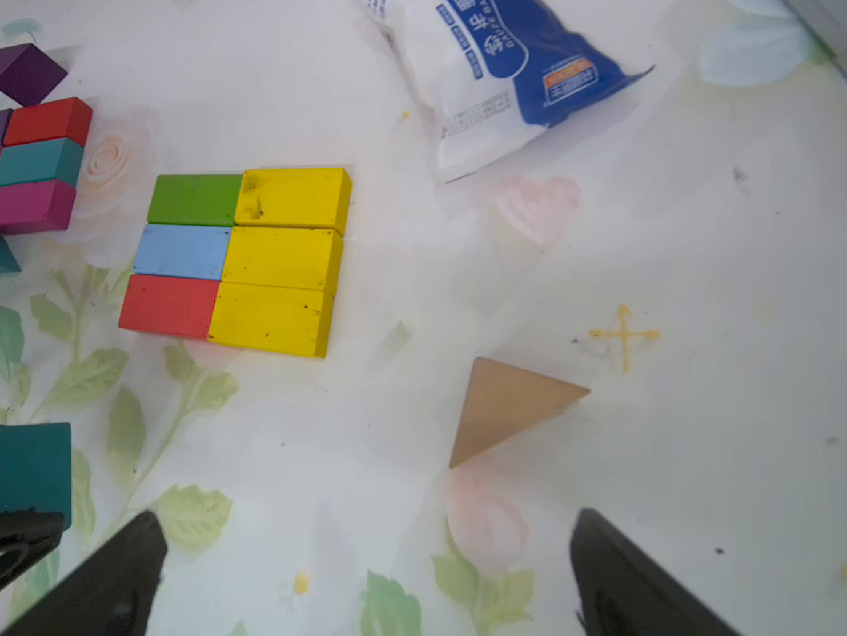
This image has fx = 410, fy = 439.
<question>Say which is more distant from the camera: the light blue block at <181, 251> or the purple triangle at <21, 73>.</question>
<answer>purple triangle</answer>
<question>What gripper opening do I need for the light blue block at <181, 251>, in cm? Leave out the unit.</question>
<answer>2.8</answer>
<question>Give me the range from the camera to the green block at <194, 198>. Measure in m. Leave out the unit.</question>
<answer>0.241</answer>
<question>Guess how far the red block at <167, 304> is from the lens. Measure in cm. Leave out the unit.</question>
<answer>22.8</answer>
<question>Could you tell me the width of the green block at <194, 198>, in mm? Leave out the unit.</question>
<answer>30</answer>
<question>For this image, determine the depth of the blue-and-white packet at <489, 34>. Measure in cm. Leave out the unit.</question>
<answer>18.9</answer>
